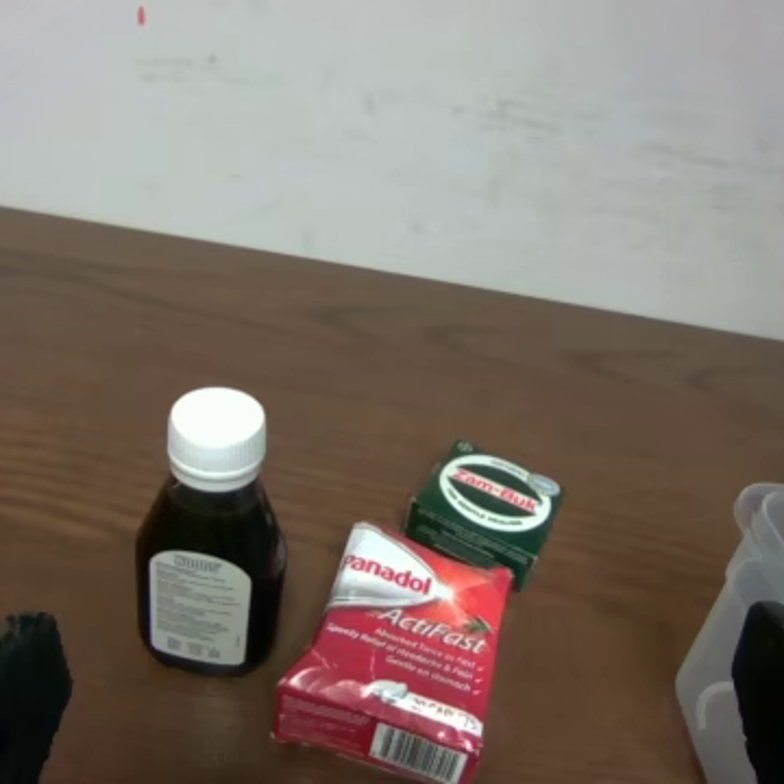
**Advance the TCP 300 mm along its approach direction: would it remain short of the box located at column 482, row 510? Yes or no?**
No

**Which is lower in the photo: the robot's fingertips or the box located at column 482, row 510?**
The robot's fingertips are lower in the photo.

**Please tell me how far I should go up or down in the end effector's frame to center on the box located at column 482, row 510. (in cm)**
It's 12.3 cm down.

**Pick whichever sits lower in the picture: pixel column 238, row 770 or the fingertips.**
In the picture, pixel column 238, row 770 appears lower than the fingertips.

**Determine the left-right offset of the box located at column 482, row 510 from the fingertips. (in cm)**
About 4.6 cm to the right.

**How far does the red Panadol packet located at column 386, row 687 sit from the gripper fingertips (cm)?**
roughly 15.5 cm

